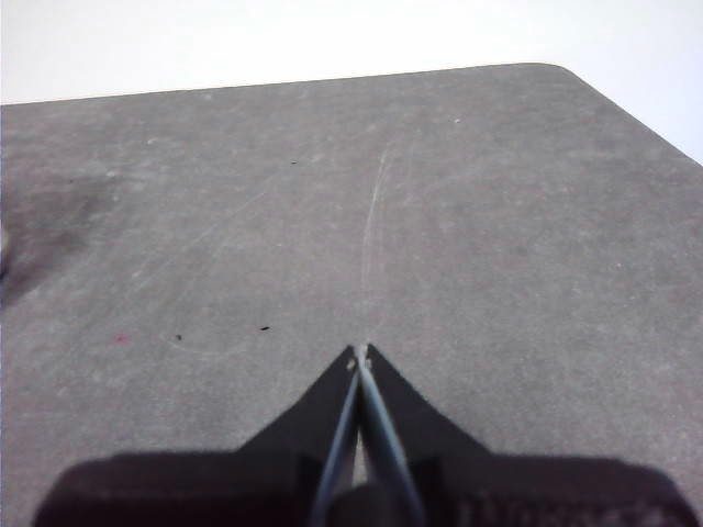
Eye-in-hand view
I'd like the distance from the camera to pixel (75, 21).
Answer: 65.1 cm.
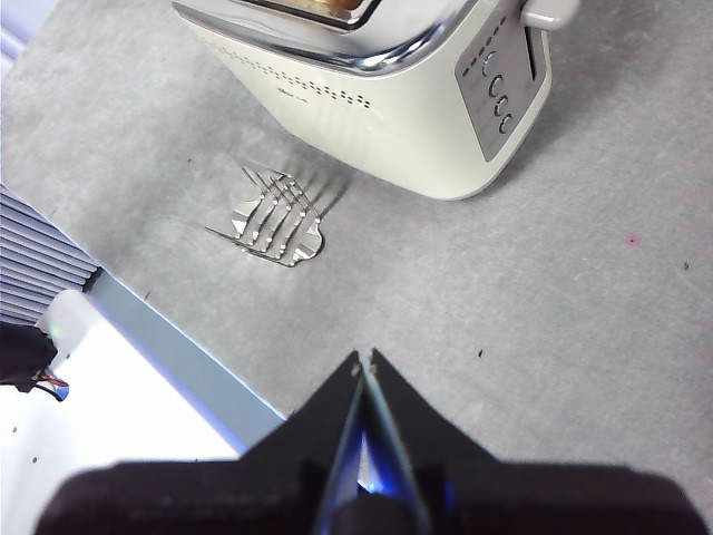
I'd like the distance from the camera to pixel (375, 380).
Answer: 11.0 cm.
